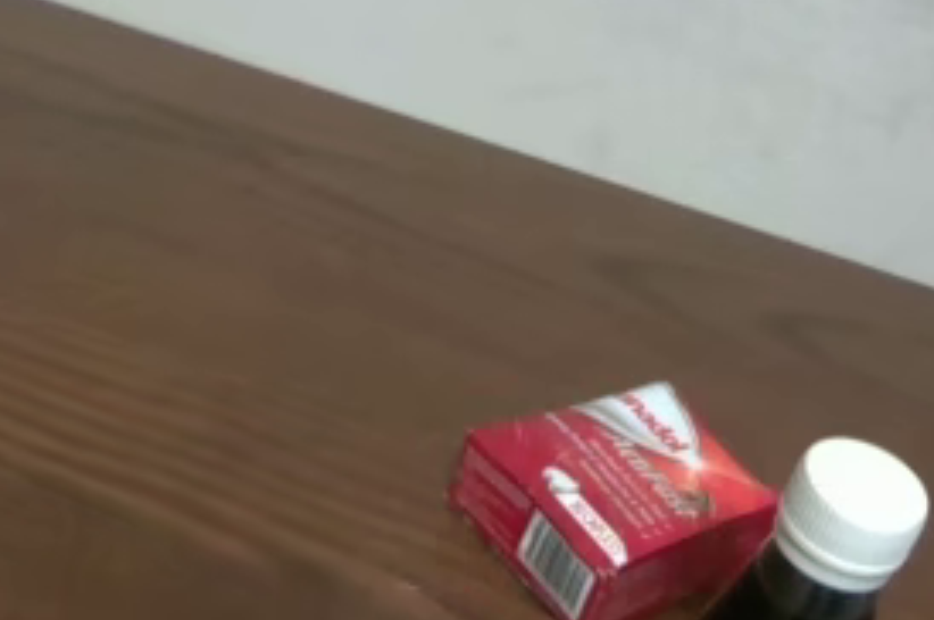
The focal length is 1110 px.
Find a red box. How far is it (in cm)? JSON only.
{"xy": [608, 499], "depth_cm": 33.5}
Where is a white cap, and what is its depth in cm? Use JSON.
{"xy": [857, 502], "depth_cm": 24.3}
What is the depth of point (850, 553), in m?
0.243
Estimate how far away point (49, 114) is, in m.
0.534
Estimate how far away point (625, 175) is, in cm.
64.0
